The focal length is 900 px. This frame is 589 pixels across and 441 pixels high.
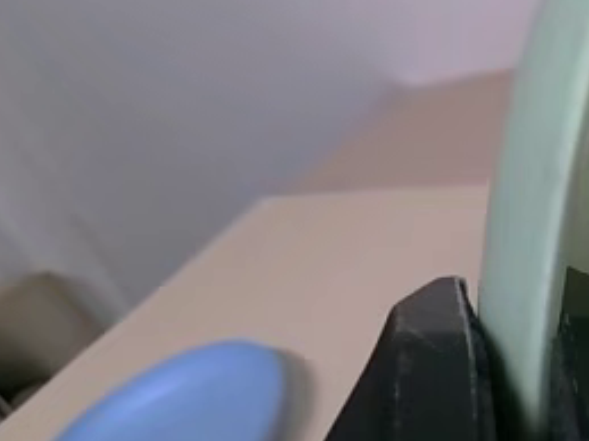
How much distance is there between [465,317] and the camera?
2.96 inches

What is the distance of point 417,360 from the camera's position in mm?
70

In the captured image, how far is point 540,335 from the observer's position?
2.77 inches

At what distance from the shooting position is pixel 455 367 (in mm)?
69

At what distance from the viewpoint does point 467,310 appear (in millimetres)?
77

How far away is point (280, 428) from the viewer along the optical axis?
1.712 feet

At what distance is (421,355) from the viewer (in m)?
0.071

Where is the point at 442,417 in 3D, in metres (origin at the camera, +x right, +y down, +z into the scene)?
(0.011, 0.015, 0.066)

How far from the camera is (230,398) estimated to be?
572 mm

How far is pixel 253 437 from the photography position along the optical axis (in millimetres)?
521
